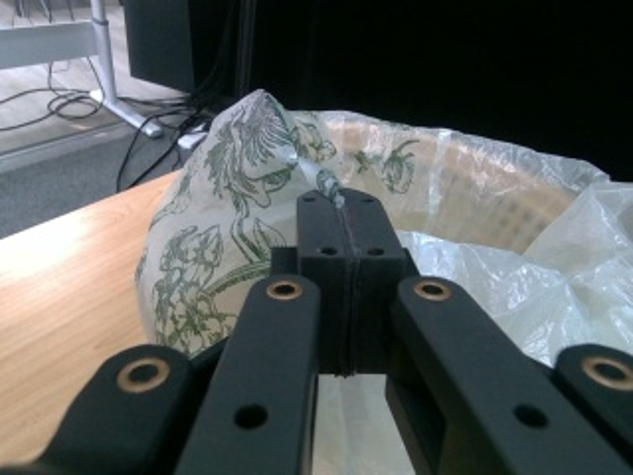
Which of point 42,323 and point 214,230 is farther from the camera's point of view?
point 42,323

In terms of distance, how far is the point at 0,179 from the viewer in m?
1.53

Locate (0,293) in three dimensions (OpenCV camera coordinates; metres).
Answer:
(-0.338, 0.060, 0.450)

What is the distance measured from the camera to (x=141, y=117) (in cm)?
195.0

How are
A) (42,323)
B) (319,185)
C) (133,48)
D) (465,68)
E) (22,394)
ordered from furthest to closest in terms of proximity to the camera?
(133,48), (465,68), (42,323), (22,394), (319,185)

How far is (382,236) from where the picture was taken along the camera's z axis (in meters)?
0.10

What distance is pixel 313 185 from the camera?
137 millimetres

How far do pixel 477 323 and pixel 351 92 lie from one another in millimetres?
1605

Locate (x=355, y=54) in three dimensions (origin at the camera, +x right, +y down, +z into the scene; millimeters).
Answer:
(134, -639, 1497)

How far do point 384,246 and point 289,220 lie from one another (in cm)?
4.8

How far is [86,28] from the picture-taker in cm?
173.3

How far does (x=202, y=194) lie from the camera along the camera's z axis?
16.0 cm

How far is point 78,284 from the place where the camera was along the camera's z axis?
47.9cm

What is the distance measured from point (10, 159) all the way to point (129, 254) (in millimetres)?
1465

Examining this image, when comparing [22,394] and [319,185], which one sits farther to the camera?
[22,394]

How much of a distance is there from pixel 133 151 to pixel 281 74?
70.5cm

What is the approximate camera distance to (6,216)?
1399 millimetres

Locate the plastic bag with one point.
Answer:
(523, 268)
